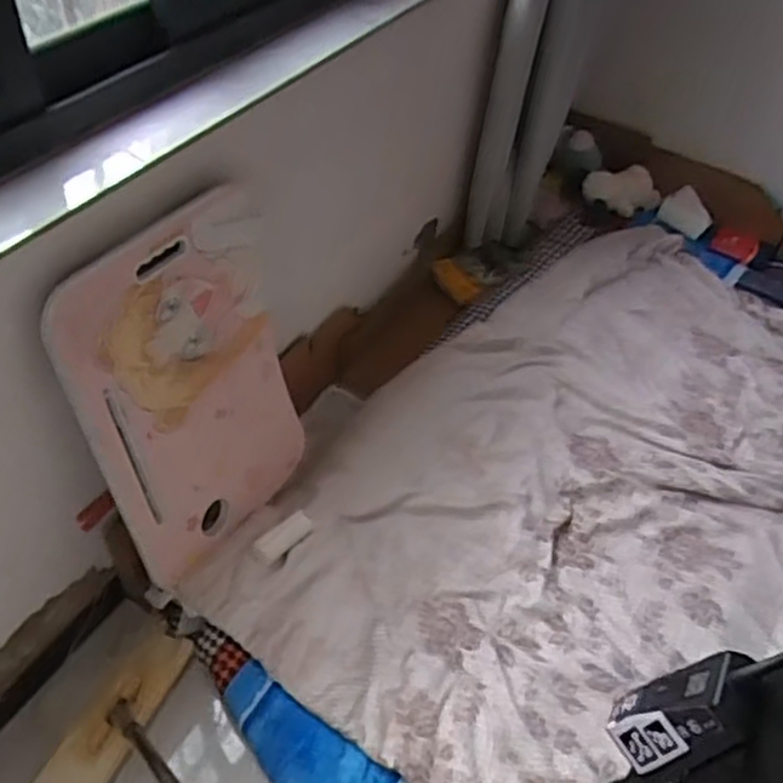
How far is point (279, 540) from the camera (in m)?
1.37
